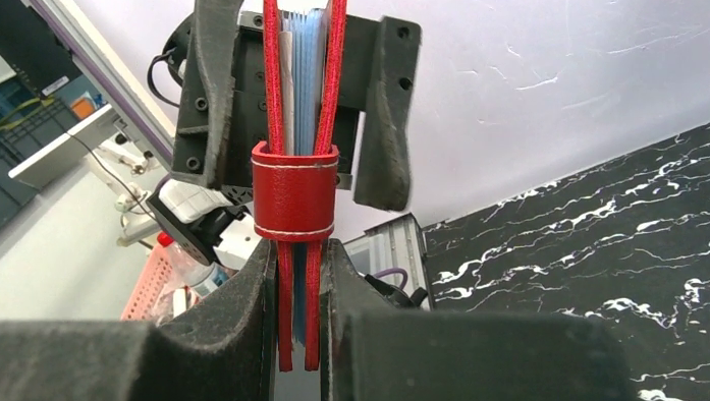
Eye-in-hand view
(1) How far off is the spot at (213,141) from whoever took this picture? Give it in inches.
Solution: 6.4 inches.
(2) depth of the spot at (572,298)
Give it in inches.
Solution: 21.4 inches.
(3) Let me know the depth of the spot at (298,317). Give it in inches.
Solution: 5.0 inches.
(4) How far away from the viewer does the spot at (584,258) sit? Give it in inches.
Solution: 22.8 inches.
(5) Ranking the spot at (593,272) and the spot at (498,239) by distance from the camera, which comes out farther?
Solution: The spot at (498,239).
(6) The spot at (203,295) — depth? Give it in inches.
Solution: 29.8 inches.
